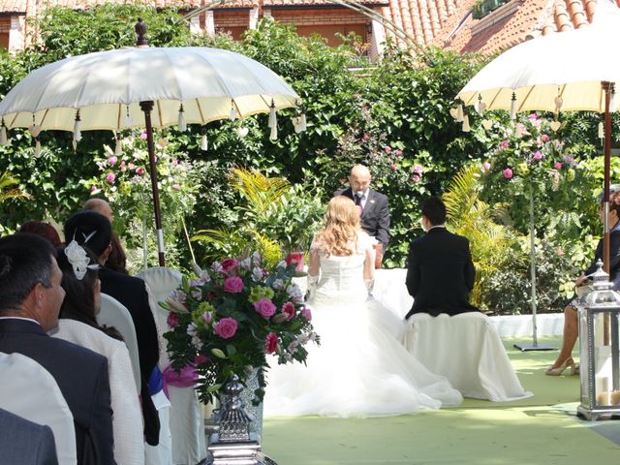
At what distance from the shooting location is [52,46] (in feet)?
51.0

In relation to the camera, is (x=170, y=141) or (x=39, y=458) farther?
(x=170, y=141)

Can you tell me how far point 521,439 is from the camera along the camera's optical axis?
7961 millimetres

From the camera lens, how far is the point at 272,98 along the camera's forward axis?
9.15 meters

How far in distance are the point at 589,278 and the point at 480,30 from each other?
17251mm

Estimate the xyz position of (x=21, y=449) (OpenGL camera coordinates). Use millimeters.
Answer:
(-525, -395, -2020)

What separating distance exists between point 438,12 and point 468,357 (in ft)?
71.1

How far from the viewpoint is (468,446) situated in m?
7.79

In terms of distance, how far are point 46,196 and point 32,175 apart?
1.09ft

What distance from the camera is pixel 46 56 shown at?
1540cm

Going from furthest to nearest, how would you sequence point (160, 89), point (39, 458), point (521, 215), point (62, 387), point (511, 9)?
point (511, 9)
point (521, 215)
point (160, 89)
point (62, 387)
point (39, 458)

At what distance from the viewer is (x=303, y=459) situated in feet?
24.3

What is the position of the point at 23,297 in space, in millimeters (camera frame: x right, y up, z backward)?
(-799, -182, -3092)

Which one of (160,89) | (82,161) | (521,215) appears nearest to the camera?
(160,89)

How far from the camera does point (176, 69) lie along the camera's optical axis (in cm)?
763

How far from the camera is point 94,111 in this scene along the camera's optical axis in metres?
9.65

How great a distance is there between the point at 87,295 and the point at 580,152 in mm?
12665

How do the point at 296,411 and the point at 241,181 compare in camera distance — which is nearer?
the point at 296,411

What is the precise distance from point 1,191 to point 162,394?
9807 millimetres

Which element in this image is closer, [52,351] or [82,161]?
[52,351]

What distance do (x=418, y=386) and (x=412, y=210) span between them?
607cm

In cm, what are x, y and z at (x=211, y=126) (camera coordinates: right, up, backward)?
(-135, 146, -1521)

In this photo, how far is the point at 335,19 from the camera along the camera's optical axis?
2761cm
